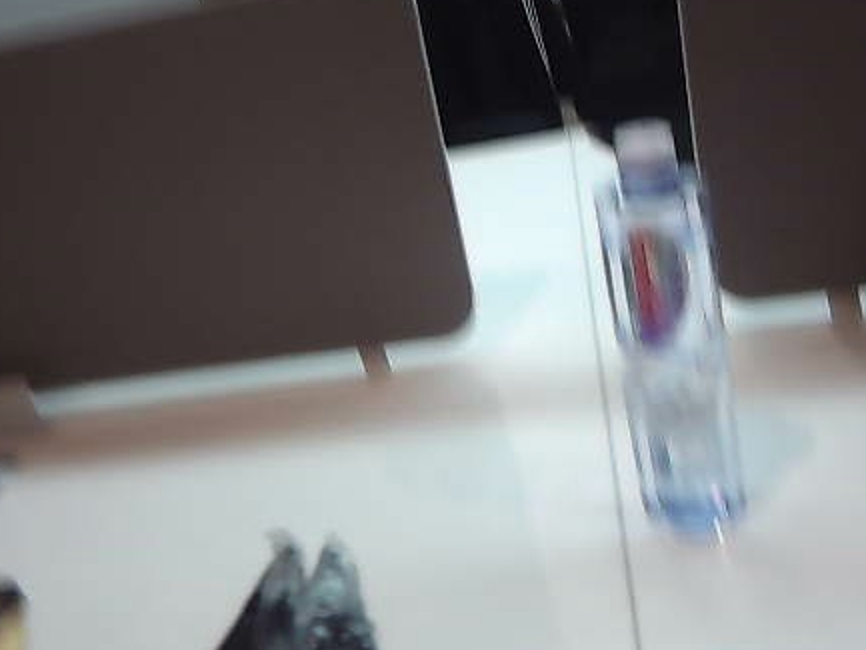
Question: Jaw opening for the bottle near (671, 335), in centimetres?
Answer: About 5.9 centimetres.

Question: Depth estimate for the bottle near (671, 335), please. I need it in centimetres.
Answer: About 51.6 centimetres.

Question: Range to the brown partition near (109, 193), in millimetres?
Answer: About 796 millimetres.

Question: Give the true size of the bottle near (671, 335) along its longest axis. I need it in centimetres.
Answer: About 25.1 centimetres.

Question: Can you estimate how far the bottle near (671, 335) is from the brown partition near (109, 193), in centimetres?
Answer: About 50.1 centimetres.

